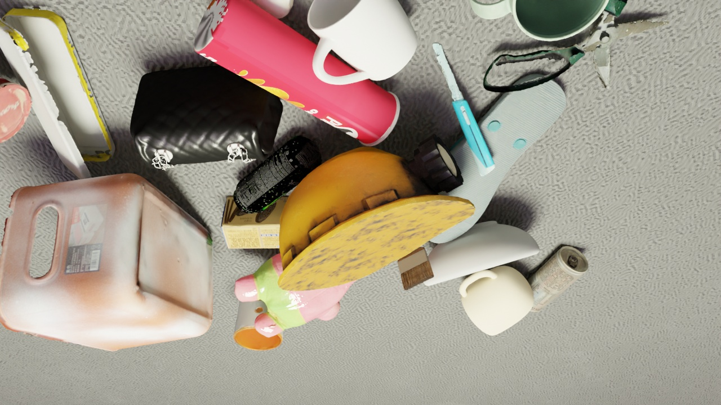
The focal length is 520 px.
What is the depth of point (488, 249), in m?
0.75
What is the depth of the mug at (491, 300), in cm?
87.9
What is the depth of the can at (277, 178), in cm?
69.0
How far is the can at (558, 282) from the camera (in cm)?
88.6
